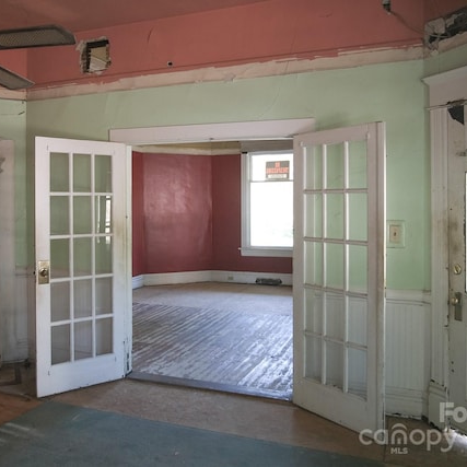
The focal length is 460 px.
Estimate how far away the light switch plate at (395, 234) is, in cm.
327.3
